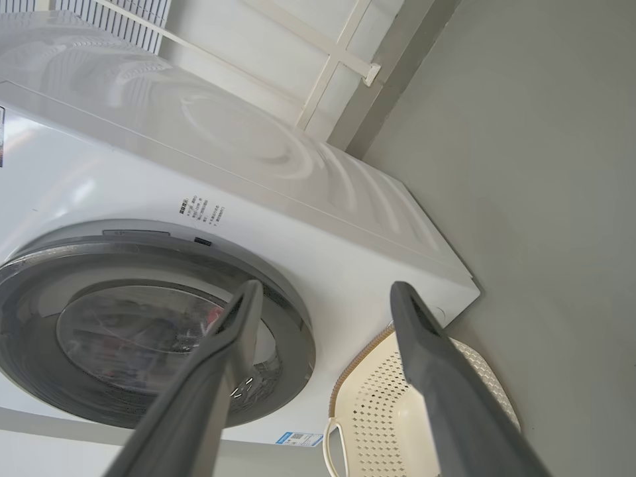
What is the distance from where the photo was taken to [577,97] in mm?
547

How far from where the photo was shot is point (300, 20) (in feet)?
3.716

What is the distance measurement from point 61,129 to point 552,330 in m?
0.647

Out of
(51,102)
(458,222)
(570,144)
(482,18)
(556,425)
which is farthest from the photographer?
(482,18)

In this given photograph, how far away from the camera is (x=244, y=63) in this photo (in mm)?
1195

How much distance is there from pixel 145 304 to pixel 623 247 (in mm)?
646

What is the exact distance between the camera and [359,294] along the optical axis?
50.1 cm

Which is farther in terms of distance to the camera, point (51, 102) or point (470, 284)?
point (470, 284)

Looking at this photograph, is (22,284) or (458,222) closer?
(22,284)

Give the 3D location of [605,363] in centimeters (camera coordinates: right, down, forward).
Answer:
(35.3, 15.3, 38.0)

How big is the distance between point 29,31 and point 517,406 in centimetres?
88.7

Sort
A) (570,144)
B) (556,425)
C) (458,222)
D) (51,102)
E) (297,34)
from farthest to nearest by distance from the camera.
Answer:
(297,34)
(458,222)
(570,144)
(556,425)
(51,102)

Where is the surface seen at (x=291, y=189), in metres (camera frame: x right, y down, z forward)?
(-0.040, -0.071, 0.483)

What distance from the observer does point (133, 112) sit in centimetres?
42.2

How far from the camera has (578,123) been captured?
52.9cm

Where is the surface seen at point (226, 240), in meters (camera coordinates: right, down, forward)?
(-0.119, 0.003, 0.418)

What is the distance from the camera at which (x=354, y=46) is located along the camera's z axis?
4.242 feet

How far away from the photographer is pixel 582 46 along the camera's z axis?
0.573m

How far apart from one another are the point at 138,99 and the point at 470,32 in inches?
33.94

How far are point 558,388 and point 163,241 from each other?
0.538 m

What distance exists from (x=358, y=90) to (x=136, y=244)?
116.9cm

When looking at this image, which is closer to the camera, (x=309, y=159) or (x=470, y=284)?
(x=470, y=284)

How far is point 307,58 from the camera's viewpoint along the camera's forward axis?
1.205 meters
